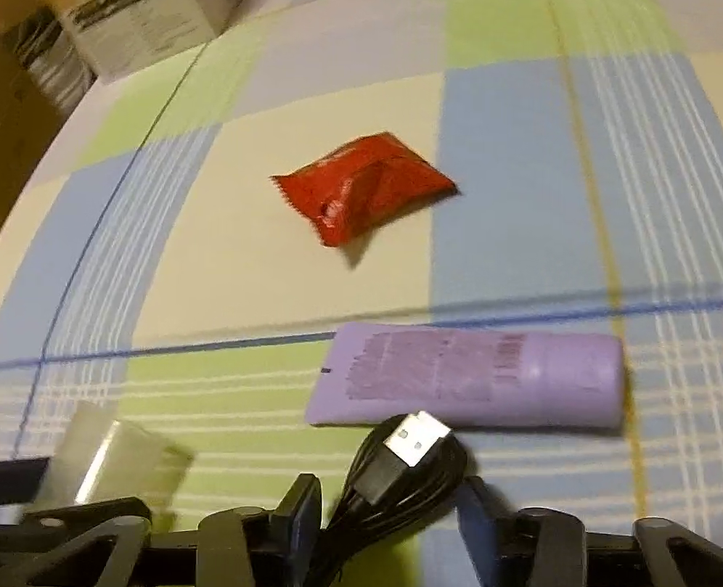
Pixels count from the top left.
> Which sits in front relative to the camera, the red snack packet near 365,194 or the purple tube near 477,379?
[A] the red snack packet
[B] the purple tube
[B]
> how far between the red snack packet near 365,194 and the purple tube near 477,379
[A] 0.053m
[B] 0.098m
[B]
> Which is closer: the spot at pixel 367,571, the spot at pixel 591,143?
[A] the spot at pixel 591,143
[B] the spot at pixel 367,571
[B]
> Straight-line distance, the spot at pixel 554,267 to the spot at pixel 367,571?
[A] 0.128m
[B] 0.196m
[A]
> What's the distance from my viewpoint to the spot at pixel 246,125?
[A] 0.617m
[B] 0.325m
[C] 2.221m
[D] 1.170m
[B]
